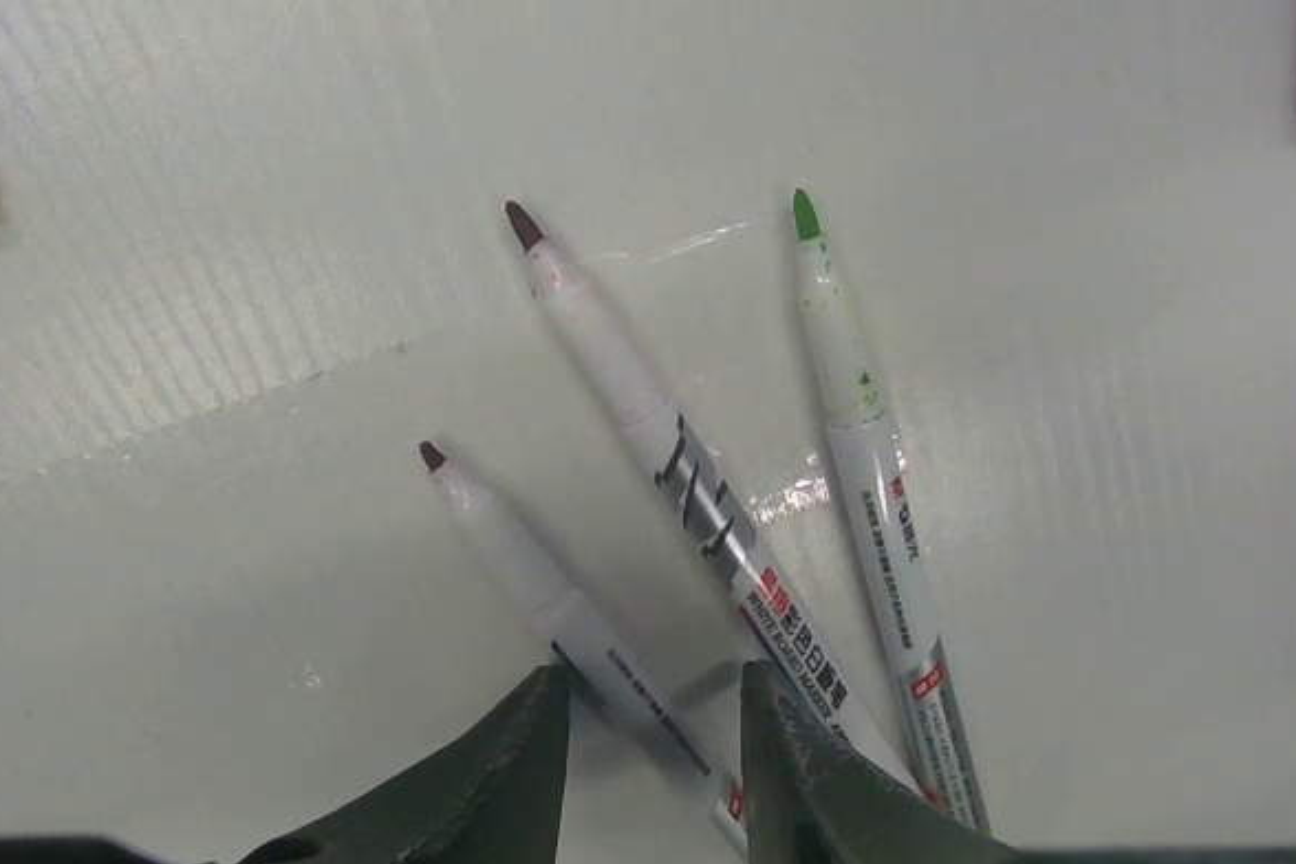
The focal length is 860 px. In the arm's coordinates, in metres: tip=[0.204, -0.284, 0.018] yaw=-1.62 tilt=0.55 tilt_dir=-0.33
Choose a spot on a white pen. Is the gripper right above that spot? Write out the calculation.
White pen: pixel (638, 406)
Where the gripper would land: (651, 672)
Offset right in the image ≈ -0.001 m
Offset up in the image ≈ 0.048 m
Image right, in the arm's axes = (cos(yaw), sin(yaw)) = (cos(-1.62), sin(-1.62)) = (-0.049, -0.999)
Image up, in the arm's axes = (-sin(yaw), cos(yaw)) = (0.999, -0.049)
Move = offset right * image right + offset up * image up = -0.001 * (-0.049, -0.999) + 0.048 * (0.999, -0.049) = (0.048, -0.001) m
New position = tip + move = (0.204, -0.284) + (0.048, -0.001) = (0.252, -0.285) m
Length of the move = sqrt(0.048^2 + (-0.001)^2) = 0.048 m
Lined up (within 0.02 m)? 0.048 >= 0.02, so no
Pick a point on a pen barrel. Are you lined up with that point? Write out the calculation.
Pen barrel: pixel (862, 450)
Where the gripper would land: (651, 672)
Offset right in the image ≈ 0.034 m
Offset up in the image ≈ 0.040 m
Image right, in the arm's axes = (cos(yaw), sin(yaw)) = (cos(-1.62), sin(-1.62)) = (-0.049, -0.999)
Image up, in the arm's axes = (-sin(yaw), cos(yaw)) = (0.999, -0.049)
Move = offset right * image right + offset up * image up = 0.034 * (-0.049, -0.999) + 0.040 * (0.999, -0.049) = (0.038, -0.036) m
New position = tip + move = (0.204, -0.284) + (0.038, -0.036) = (0.242, -0.320) m
Length of the move = sqrt(0.038^2 + (-0.036)^2) = 0.052 m
Lined up (within 0.02 m)? 0.052 >= 0.02, so no
